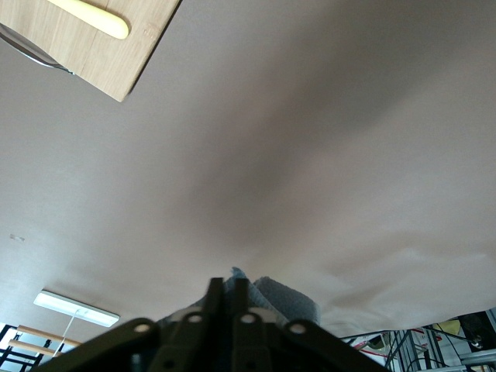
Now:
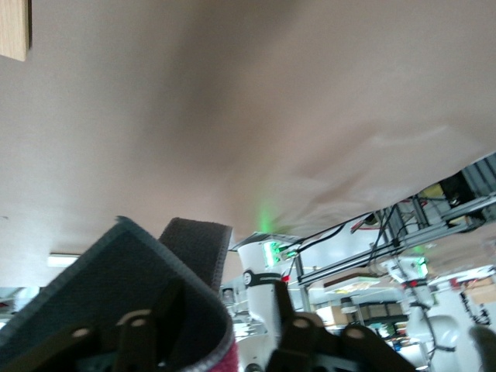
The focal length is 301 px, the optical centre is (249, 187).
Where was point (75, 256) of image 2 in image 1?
[66, 300]
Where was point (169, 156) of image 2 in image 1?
[205, 218]
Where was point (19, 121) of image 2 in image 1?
[86, 151]
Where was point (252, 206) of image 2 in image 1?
hidden
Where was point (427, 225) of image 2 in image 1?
[442, 365]
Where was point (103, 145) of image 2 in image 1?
[149, 191]
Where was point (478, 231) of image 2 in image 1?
out of view
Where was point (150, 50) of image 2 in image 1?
[229, 119]
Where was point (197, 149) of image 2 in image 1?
[234, 218]
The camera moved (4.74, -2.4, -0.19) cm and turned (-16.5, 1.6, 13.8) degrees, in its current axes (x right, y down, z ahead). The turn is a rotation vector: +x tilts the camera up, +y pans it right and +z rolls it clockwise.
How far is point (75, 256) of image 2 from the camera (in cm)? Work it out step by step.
Match in image 1: (66, 300)
Lens distortion: small
With the camera's turn undone = (66, 300) rotated by (16.5, -1.6, -13.8) degrees = (90, 248)
Disparity in x = 90 - 75 = 15 px
Pixels from centre = 90 - 249 = -159 px
Depth = (focal length * move right - pixels from centre * move ahead) / disparity = (301 * 4.74 - (-159) * (-0.19)) / 15 = (1426.74 - 30.21) / 15 = 1396.53 / 15 = 93.1 cm
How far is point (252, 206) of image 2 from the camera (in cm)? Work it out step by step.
Match in image 1: hidden, so can't triangulate
Depth by eye: about 77.3 cm
